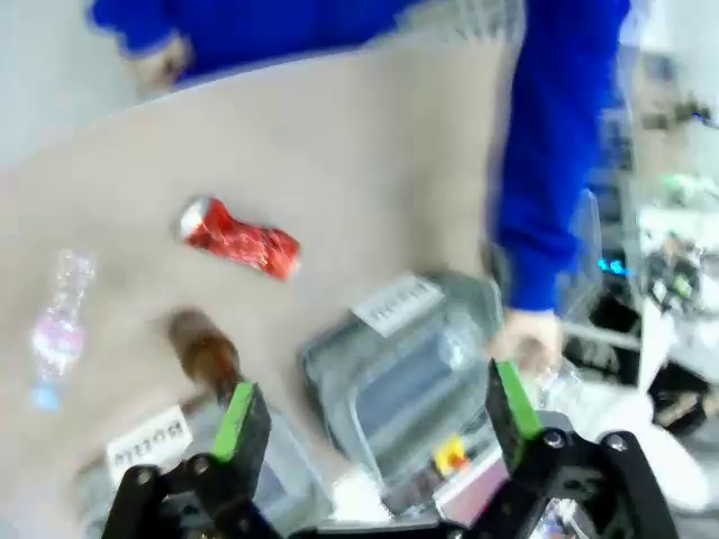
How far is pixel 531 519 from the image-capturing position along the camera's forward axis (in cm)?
7.1

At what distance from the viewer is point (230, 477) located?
0.302 ft

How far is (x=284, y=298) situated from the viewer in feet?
1.59

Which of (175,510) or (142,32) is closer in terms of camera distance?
(175,510)

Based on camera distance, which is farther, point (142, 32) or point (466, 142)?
point (466, 142)

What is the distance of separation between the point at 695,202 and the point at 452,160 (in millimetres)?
2061

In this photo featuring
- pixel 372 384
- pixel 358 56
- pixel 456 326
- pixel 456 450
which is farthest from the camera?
pixel 456 450

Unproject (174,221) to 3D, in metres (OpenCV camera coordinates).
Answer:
(-0.194, -0.056, 0.397)

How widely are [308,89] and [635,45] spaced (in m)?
1.63

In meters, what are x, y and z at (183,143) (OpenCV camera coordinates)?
(-0.185, -0.139, 0.387)

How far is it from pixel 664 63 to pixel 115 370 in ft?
8.05

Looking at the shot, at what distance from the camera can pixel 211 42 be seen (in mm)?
416

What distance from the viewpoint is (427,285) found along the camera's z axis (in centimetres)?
55.1

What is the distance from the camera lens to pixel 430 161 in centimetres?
57.4

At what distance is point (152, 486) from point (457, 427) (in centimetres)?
57.5

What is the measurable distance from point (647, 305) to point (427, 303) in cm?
174.0

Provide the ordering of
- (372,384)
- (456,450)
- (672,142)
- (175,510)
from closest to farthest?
(175,510) < (372,384) < (456,450) < (672,142)

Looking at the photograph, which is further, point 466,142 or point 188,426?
point 466,142

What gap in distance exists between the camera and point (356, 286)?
1.771 ft

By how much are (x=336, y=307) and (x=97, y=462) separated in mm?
364

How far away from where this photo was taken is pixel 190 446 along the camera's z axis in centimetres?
36.5

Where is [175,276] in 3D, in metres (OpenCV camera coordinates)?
(-0.196, 0.001, 0.407)

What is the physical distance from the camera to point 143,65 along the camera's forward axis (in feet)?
1.37
